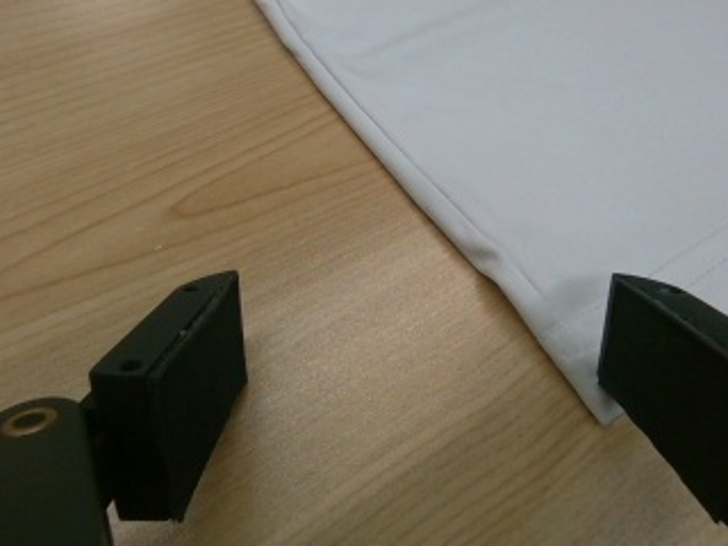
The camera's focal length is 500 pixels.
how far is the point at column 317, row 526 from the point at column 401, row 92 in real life Estimated: 12.4 cm.
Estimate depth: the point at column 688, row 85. That's 16.9 cm.
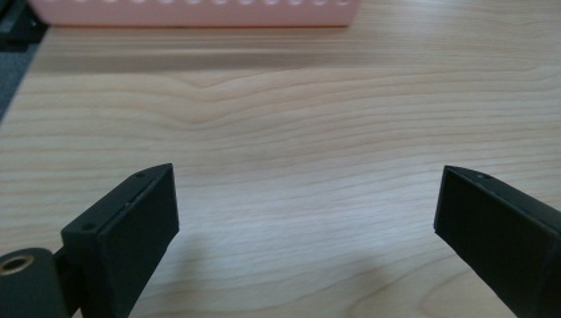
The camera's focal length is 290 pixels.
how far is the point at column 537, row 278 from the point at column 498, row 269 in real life Estimated: 1.0 cm.
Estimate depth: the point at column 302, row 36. That's 18.9 cm.
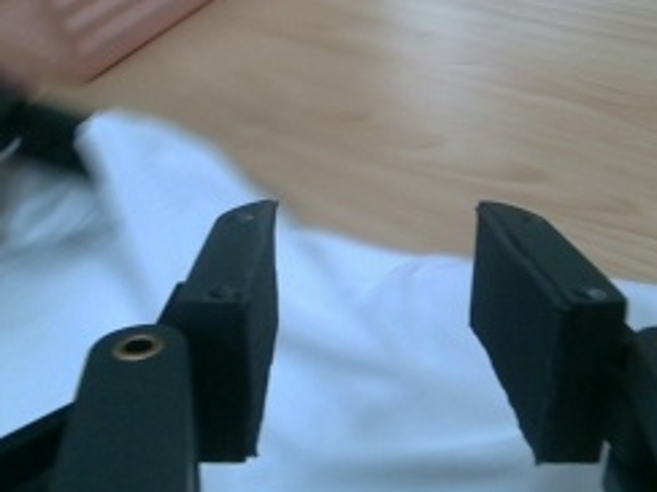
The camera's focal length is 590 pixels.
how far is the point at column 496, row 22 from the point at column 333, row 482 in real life Estimated: 26.0 cm.
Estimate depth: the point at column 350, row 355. That's 20.2 cm.
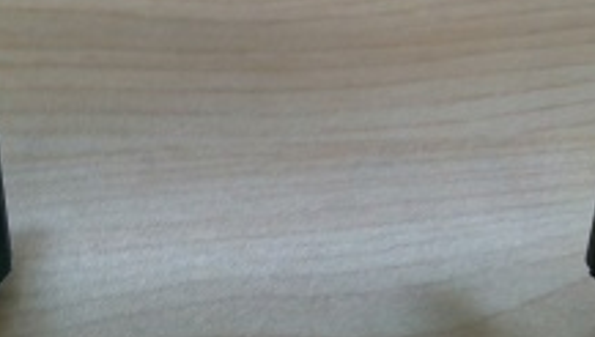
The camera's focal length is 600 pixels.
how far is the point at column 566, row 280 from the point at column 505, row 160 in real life Estimated: 2.6 cm.
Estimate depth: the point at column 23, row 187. That's 10.6 cm.
